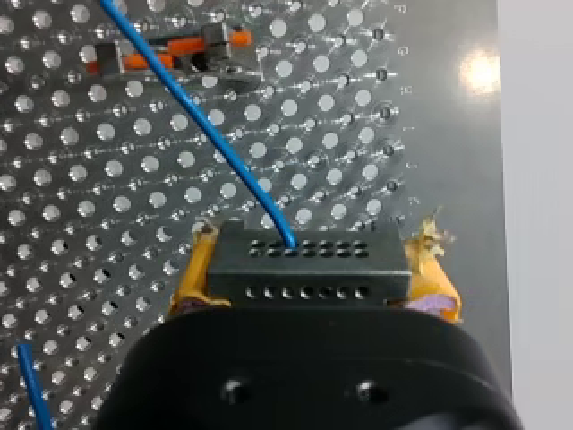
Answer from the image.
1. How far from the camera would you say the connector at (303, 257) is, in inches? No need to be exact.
Its depth is about 5 inches.
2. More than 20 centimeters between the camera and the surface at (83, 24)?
Yes
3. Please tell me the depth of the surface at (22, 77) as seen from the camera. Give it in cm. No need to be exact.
The camera is 29 centimeters from the surface at (22, 77).
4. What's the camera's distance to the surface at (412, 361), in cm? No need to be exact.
The surface at (412, 361) sits about 8 centimeters away.
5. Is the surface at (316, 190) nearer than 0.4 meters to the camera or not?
Yes
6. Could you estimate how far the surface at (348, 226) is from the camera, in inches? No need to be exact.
12 inches or so.
